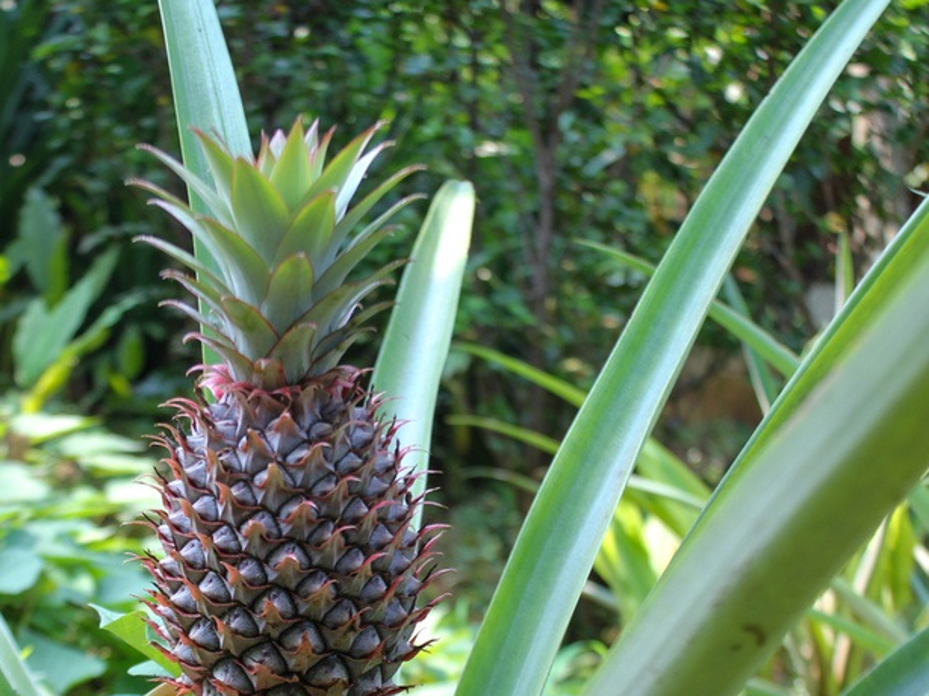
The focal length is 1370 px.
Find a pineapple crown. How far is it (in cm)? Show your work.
Pixel: (279, 250)
Edge pixels: (257, 383), (301, 120)
Apparent span = sqrt((301 - 257)**2 + (383 - 120)**2) = 267 px
Real span ~ 10.9 cm
Distance from the camera = focal length * real span / apparent span = 1370 * 10.9 / 267 = 55.9 cm
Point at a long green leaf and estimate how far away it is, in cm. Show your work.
Pixel: (425, 320)
Edge pixels: (409, 463), (456, 180)
Apparent span = sqrt((456 - 409)**2 + (463 - 180)**2) = 287 px
Real span ~ 14.6 cm
Distance from the camera = focal length * real span / apparent span = 1370 * 14.6 / 287 = 69.7 cm
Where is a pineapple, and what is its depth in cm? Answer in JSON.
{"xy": [286, 445], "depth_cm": 55.7}
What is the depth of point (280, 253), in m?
0.56
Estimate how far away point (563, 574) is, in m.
0.60
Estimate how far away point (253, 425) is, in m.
0.56
